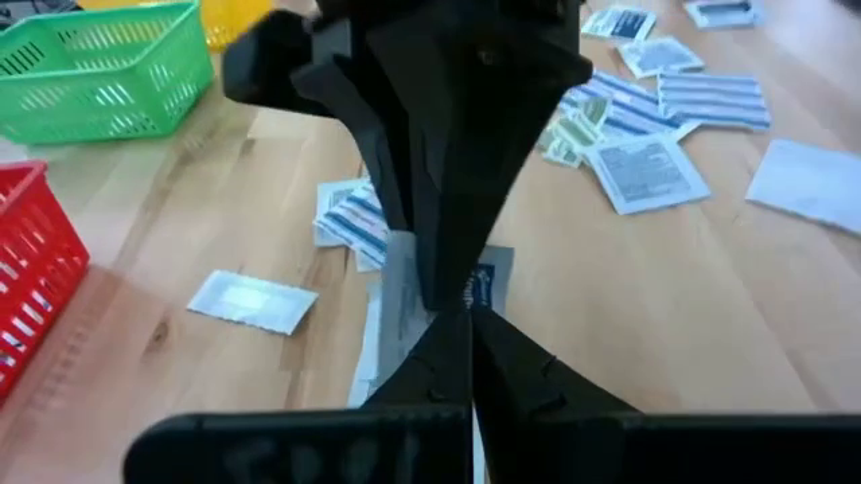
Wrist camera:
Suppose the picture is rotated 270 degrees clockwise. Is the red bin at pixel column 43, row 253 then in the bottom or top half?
Bottom.

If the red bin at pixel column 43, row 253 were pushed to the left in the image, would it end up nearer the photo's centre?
No.

